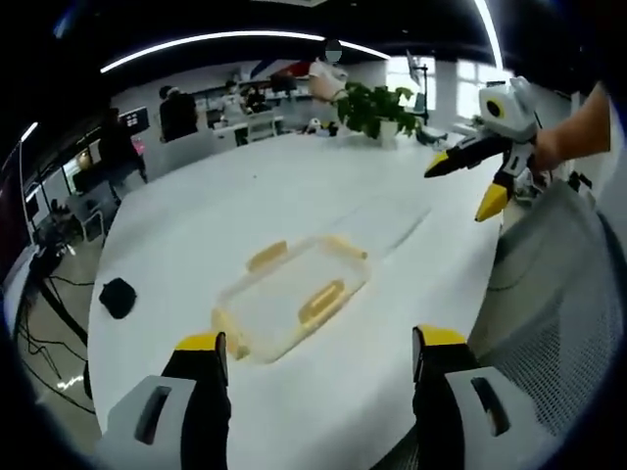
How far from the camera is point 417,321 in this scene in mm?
192

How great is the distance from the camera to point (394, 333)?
0.608 ft

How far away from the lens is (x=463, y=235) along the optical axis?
299 millimetres

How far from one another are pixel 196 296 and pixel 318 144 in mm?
806

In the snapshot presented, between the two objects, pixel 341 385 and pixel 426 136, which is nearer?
pixel 341 385

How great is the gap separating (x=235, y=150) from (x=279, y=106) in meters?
3.00

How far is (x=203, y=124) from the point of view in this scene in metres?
2.31

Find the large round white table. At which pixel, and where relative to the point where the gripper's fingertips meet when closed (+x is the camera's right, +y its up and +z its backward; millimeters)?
(294, 196), offset (-50, 136, -319)

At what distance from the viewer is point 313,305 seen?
187mm

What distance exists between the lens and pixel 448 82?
289.7cm

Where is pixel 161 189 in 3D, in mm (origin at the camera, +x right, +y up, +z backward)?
(-621, 183, -633)

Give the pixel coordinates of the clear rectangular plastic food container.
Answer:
[292,297]

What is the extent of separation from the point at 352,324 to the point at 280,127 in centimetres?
315.5

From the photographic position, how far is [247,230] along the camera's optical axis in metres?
0.35

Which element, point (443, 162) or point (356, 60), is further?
point (356, 60)

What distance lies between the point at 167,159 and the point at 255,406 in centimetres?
114.8

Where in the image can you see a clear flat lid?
(392,223)

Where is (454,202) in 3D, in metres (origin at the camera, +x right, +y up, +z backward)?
(0.305, 0.076, -0.394)

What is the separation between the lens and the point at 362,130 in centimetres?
79.1
